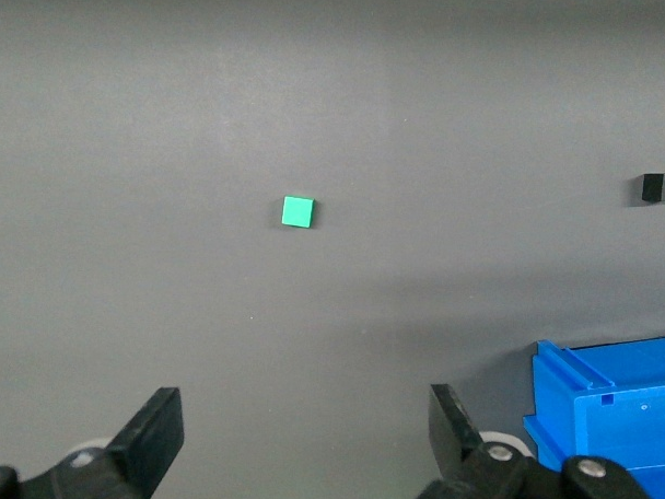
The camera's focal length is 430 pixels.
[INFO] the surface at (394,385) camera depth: 613 mm.
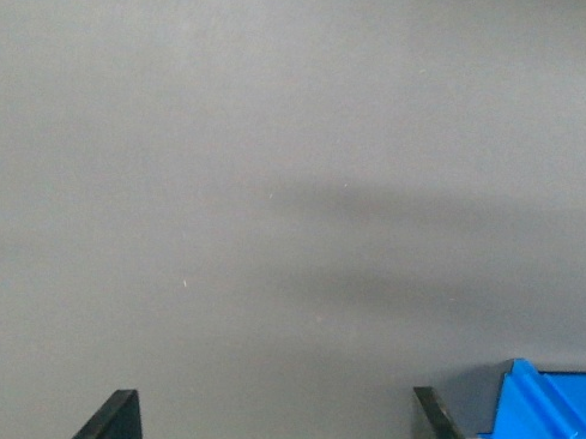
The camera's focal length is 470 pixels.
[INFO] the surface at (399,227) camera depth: 506 mm.
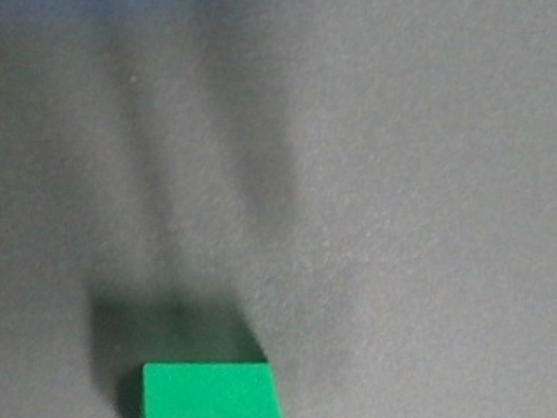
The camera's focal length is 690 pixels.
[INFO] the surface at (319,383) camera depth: 193 mm.
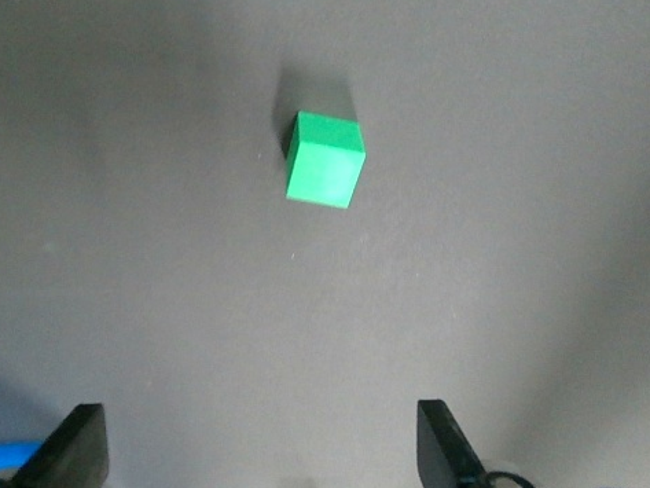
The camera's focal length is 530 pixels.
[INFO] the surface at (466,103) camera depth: 293 mm.
